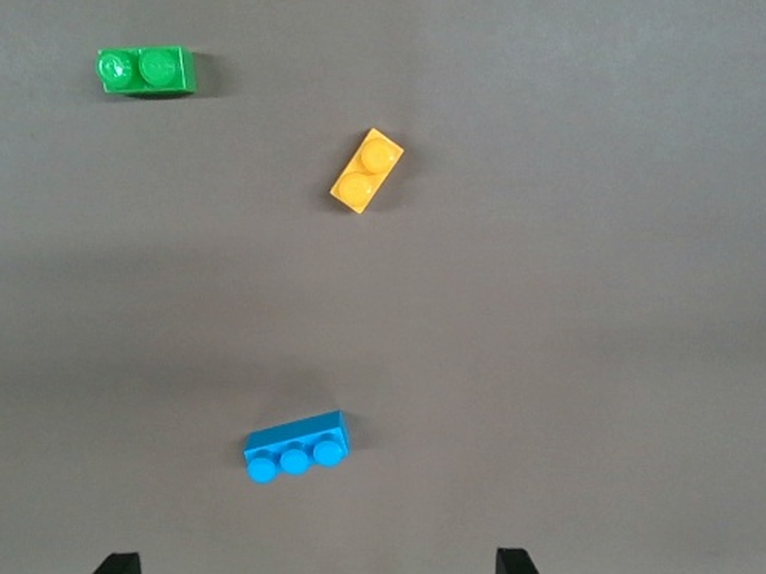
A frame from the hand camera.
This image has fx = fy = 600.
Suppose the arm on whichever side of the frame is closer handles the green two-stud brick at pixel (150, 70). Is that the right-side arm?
no

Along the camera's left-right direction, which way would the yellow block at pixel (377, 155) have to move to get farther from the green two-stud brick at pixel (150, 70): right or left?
right

